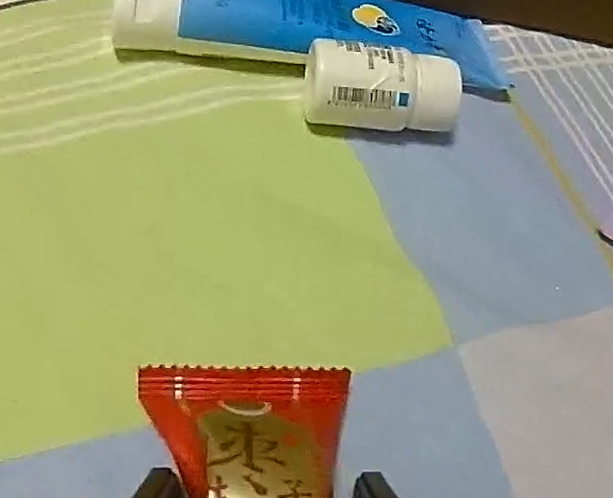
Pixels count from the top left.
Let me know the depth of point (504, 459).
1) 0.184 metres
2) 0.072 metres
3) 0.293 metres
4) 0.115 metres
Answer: 1)
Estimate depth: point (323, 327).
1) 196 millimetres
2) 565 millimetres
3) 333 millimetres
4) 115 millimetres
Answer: 1)
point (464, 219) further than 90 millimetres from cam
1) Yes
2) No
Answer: 1)
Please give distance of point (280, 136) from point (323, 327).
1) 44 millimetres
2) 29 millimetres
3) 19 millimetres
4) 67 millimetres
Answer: 4)
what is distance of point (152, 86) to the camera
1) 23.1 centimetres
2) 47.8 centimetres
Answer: 1)
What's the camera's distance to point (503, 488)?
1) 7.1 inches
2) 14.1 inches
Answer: 1)
